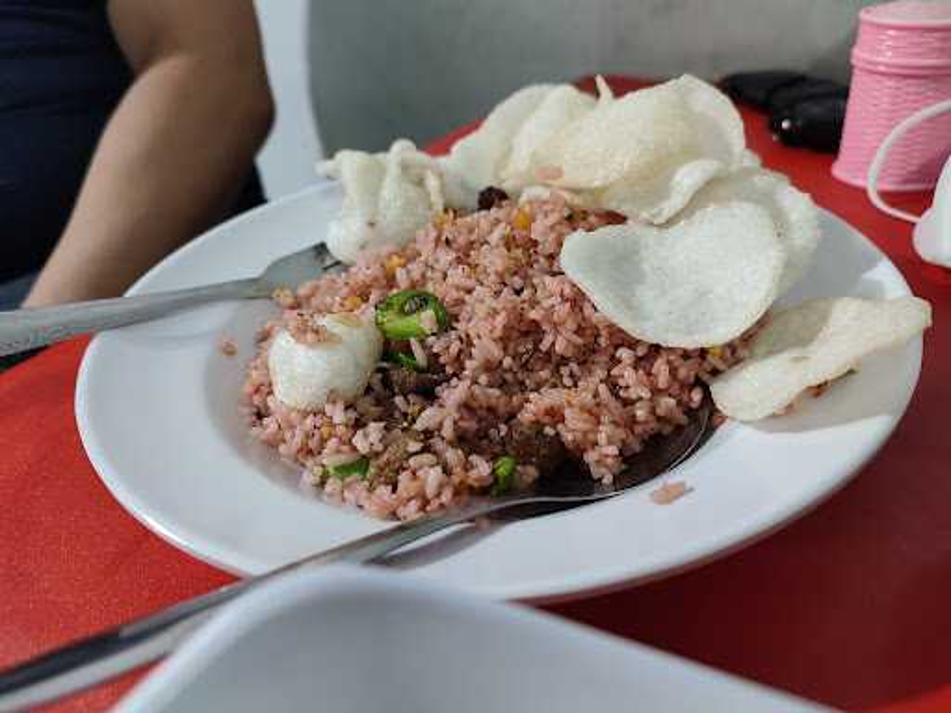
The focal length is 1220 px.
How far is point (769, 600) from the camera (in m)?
0.319
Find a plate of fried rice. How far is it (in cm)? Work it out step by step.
Pixel: (508, 370)
Edge pixels: (77, 414), (924, 325)
Size in the image = sqrt((924 - 77)^2 + (414 - 325)^2) = 852 px
Real size: about 26.0 cm
Depth = focal length * real size / size in the image = 1220 * 26.0 / 852 = 37.2 cm
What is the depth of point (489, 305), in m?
0.387
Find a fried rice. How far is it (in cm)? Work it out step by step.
Pixel: (482, 366)
Edge pixels: (247, 411), (745, 337)
Size in the image = sqrt((745 - 247)^2 + (411 - 337)^2) = 503 px
Real size: about 15.7 cm
Depth = focal length * real size / size in the image = 1220 * 15.7 / 503 = 38.1 cm
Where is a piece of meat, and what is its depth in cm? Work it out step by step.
Pixel: (535, 448)
Edge pixels: (508, 431), (563, 463)
Size in the image = sqrt((563 - 508)^2 + (463 - 431)^2) = 64 px
Real size: about 1.9 cm
Depth = focal length * real size / size in the image = 1220 * 1.9 / 64 = 36.2 cm
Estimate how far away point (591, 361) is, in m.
0.385
